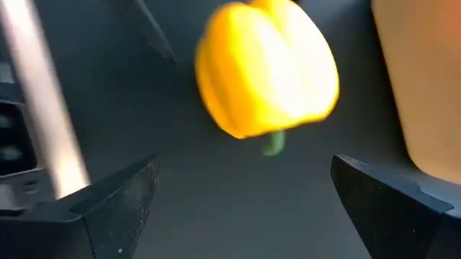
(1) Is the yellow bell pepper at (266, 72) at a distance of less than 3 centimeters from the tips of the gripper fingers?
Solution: No.
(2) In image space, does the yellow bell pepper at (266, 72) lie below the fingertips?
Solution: No.
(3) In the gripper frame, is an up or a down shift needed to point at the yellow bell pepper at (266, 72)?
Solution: Up.
